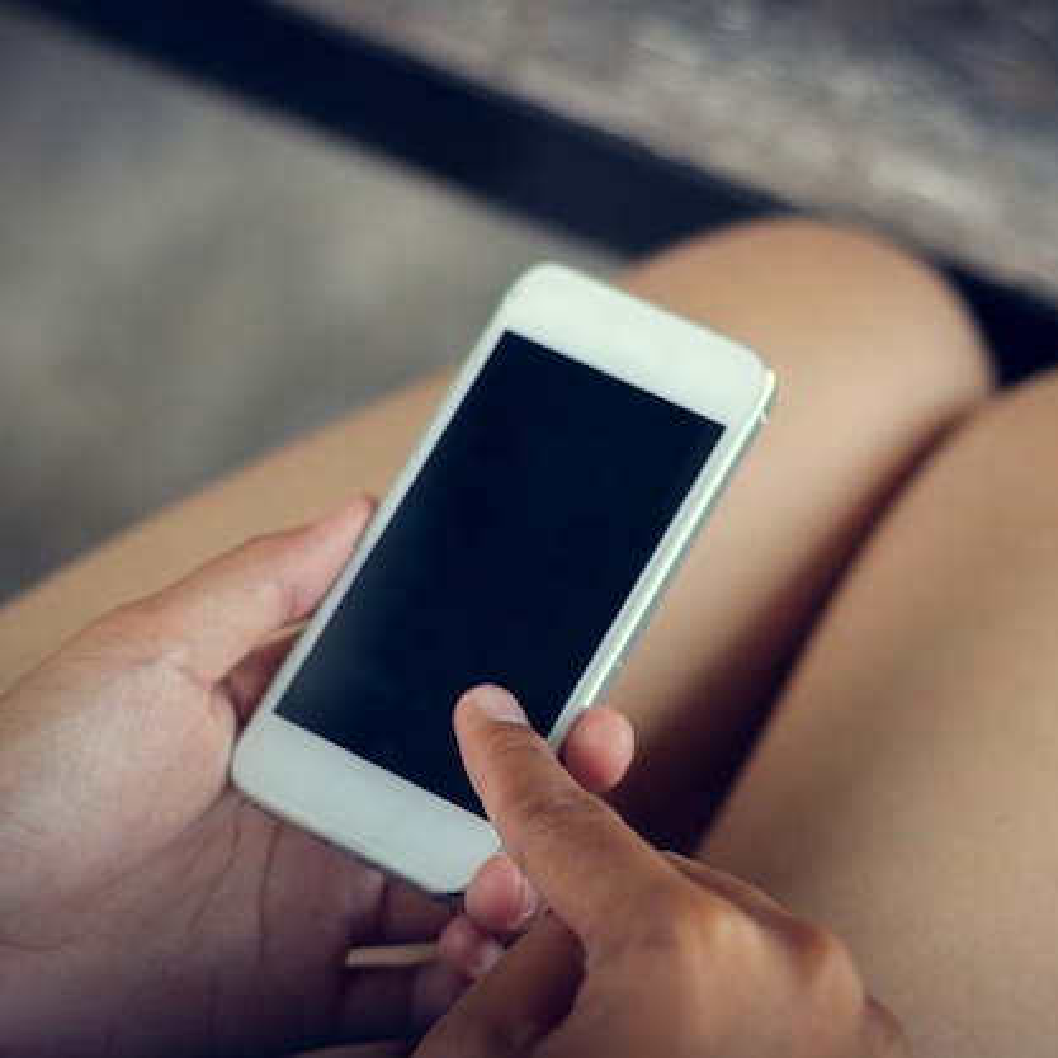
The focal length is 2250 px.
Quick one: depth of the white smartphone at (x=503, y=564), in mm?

about 431 millimeters

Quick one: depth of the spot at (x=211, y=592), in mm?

about 412 millimeters

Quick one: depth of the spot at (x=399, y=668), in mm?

about 428 millimeters

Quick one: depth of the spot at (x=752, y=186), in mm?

about 596 millimeters

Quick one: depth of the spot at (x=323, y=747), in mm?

about 423 millimeters

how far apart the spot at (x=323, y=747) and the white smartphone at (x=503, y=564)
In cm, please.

about 4.9 centimeters

